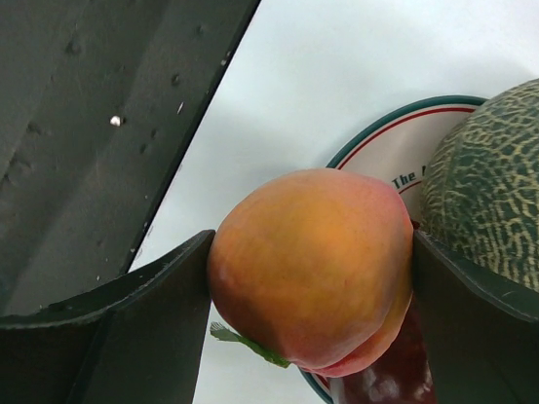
Query: If detections are sorted by top-left-origin y in ascending order, which comes first, the orange-pink peach or the melon?
Result: the melon
Query: Numbering them 1 and 2 from the right in this photo, which gets number 1, the orange-pink peach or the melon?
Result: the melon
Query: Suppose a robot labels objects in order along a horizontal pass, and the orange-pink peach gets a later label than the melon. Did it start at the left or right?
Result: right
Query: A hand reaching in from which edge of the photo is less likely to knock the white plate near x=381, y=143, left or right?
Result: left
